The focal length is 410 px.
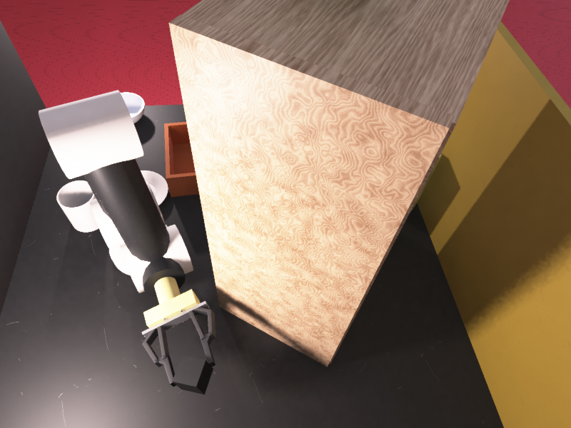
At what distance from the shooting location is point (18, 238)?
3.422 feet

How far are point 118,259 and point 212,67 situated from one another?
0.656 metres

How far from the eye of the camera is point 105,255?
95.7 cm

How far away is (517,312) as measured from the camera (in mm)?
728

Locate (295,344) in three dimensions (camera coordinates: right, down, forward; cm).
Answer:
(2.1, 26.6, 83.0)

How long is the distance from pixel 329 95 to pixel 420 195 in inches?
30.46

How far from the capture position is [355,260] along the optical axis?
502 mm

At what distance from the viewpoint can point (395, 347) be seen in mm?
869

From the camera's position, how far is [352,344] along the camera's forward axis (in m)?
0.868

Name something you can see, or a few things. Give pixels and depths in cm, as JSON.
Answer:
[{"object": "mug", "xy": [76, 198], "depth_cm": 99.5}, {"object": "block", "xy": [193, 374], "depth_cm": 67.4}]

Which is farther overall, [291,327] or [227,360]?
[227,360]

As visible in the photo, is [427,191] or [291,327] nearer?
[291,327]

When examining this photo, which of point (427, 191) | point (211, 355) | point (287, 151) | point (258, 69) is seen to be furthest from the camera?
point (427, 191)

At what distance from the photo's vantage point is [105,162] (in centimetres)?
63.7

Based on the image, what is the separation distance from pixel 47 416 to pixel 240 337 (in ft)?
1.247

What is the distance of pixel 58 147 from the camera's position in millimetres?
585

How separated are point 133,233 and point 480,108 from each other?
2.327ft

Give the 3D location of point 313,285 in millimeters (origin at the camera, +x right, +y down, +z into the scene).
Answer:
(42, 107, 606)
